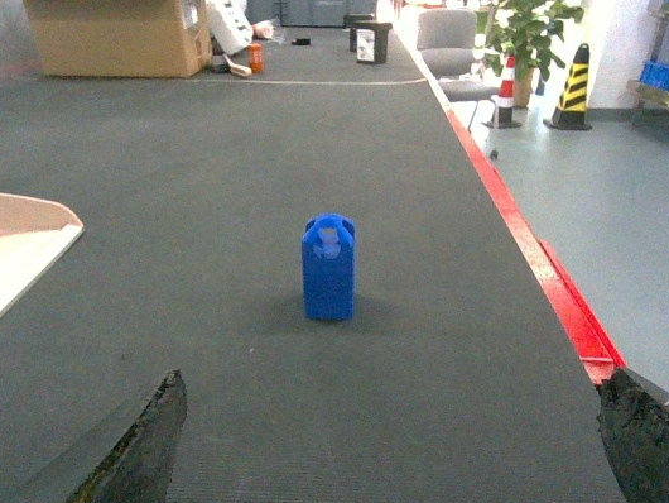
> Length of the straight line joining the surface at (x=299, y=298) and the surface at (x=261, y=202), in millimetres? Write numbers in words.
Two hundred sixty-five millimetres
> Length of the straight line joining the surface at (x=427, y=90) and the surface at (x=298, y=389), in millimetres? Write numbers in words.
One thousand one hundred eighty-two millimetres
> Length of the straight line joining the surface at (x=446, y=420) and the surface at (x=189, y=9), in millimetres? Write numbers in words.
One thousand six hundred fifteen millimetres
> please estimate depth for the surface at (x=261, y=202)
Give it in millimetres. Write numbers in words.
Seven hundred thirty-three millimetres
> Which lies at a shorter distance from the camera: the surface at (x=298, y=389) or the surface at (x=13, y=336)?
The surface at (x=298, y=389)
